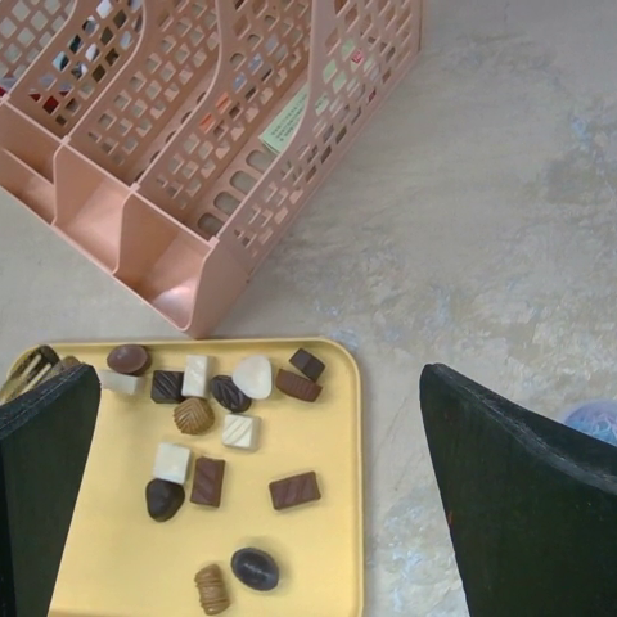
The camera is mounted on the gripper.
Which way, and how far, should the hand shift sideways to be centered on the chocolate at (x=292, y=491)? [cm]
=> right: 2.3 cm
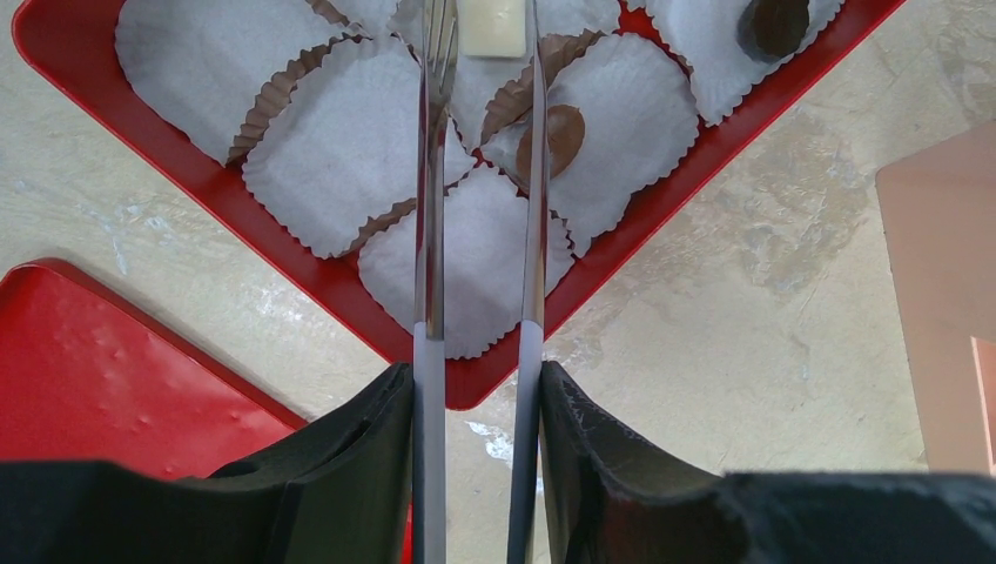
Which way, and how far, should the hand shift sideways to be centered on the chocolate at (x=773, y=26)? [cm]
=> right: 12.1 cm
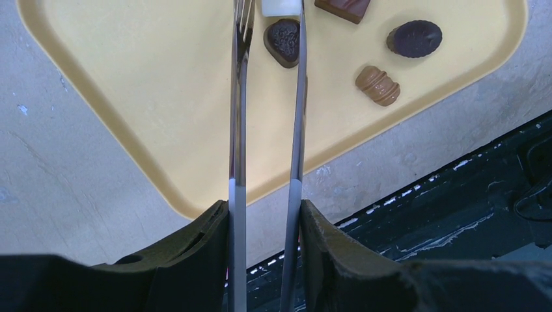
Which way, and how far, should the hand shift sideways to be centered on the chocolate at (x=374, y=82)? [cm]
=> right: 7.7 cm
